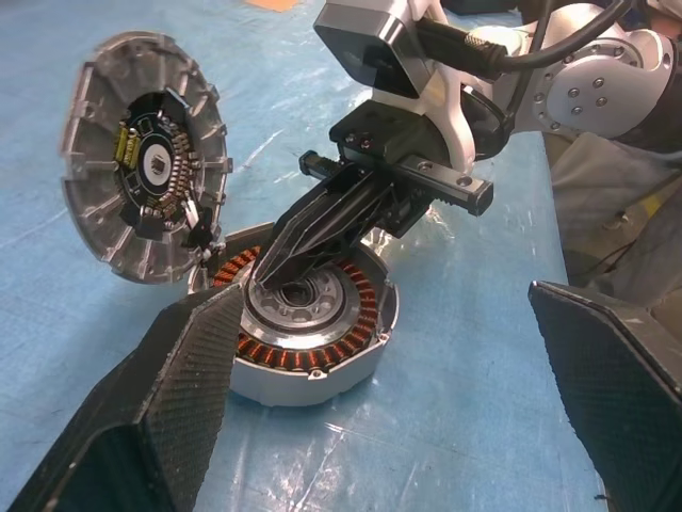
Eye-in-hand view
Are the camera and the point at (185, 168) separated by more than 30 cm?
Nope.

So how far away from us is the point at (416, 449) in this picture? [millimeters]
About 181 mm.

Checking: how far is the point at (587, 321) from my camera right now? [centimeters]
About 7.9 cm.

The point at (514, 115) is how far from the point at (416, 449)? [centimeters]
About 16.9 cm.

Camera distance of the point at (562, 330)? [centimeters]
About 8.8 cm.

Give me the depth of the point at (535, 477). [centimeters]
About 18.2 cm.

